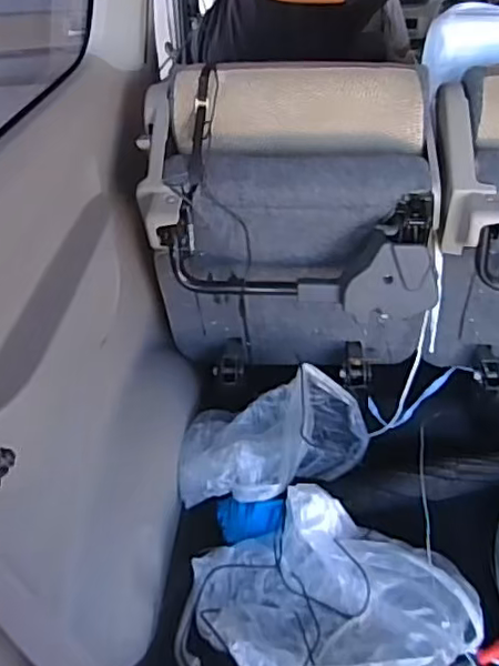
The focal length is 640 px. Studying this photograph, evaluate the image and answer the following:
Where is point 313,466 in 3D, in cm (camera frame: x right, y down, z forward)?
(11.7, 23.0, 120.2)

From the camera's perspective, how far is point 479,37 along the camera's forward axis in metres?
1.050

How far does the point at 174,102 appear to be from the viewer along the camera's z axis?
1011 millimetres

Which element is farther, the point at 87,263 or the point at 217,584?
the point at 217,584

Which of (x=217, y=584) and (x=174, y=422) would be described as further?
(x=174, y=422)

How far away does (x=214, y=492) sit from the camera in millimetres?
1121

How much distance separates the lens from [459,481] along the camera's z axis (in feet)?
3.693

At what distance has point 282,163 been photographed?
0.970 m

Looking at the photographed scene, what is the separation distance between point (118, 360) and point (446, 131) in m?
0.642

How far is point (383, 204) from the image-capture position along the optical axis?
95.8cm

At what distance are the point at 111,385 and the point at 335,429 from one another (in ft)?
1.463

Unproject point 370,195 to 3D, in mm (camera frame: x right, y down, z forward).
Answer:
(186, -211, 948)

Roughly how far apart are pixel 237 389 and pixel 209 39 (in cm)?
77.6

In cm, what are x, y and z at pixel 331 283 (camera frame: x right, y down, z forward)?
(12.8, -8.1, 99.9)

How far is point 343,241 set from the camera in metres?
1.041

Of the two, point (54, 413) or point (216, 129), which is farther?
point (216, 129)

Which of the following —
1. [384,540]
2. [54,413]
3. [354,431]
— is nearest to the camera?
[54,413]

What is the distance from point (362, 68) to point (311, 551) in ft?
2.514

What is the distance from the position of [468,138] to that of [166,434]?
0.711 m

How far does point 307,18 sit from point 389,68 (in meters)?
0.433

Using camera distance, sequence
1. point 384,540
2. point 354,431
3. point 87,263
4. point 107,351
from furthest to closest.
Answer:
point 354,431 > point 384,540 > point 107,351 > point 87,263

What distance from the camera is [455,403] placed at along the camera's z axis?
1312 millimetres

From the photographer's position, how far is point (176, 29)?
203.6 cm
